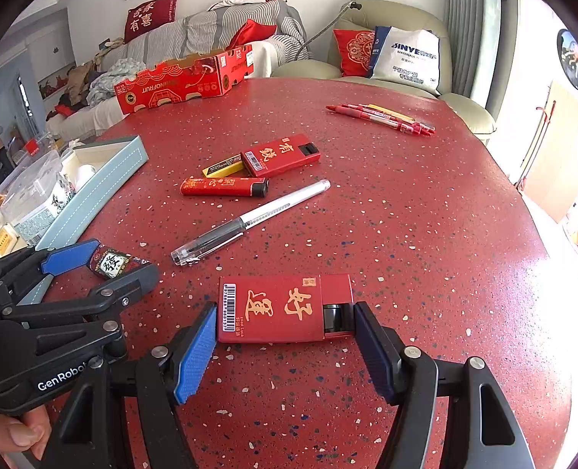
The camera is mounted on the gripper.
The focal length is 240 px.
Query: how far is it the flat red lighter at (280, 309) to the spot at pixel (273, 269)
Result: 38 millimetres
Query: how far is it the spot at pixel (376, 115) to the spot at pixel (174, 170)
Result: 279 millimetres
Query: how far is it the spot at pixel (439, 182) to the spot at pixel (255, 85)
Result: 430 millimetres
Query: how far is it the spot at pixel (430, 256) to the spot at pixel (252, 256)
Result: 124 millimetres
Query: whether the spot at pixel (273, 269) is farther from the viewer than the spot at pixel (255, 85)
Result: no
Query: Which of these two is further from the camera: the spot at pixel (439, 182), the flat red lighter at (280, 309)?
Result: the spot at pixel (439, 182)
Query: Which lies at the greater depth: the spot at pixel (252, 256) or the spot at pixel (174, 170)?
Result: the spot at pixel (174, 170)
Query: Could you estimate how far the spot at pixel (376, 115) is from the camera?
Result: 294 millimetres
